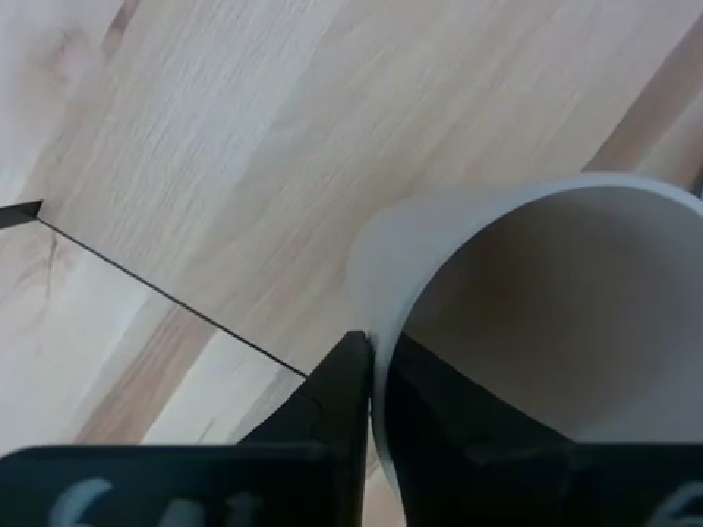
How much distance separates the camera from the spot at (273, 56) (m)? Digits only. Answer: 0.195
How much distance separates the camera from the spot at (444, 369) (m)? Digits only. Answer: 0.083
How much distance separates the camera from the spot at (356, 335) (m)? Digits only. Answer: 0.102
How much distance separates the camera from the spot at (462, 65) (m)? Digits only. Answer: 0.198
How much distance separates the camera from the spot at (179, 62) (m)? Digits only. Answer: 0.195
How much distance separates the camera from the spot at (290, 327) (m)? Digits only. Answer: 0.223
